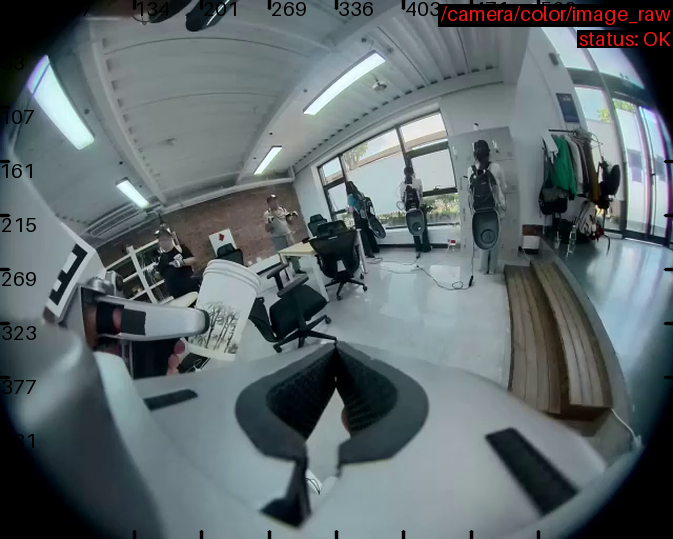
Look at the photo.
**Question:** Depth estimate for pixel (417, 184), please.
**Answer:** Approx. 2.40 m.

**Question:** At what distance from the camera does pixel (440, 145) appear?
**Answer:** Approx. 2.18 m.

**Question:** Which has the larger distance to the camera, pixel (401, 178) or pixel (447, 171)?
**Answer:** Pixel (401, 178).

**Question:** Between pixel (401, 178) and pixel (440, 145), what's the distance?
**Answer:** Approx. 1.03 m.

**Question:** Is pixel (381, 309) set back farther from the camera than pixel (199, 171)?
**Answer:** No.

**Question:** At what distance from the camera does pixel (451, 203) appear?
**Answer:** Approx. 2.53 m.

